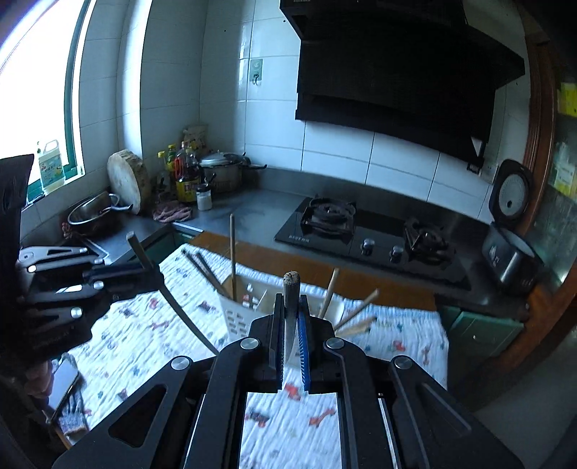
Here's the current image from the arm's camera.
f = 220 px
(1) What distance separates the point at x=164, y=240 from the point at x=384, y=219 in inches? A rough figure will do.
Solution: 38
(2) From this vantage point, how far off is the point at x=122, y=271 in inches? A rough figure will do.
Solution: 5
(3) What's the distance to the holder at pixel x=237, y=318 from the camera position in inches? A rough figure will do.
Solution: 13
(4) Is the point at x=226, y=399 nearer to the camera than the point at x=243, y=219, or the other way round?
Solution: point at x=226, y=399
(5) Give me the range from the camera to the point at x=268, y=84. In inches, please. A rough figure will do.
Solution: 35
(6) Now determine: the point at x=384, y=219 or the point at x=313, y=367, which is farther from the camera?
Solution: point at x=384, y=219
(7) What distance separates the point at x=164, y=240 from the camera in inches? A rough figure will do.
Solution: 32
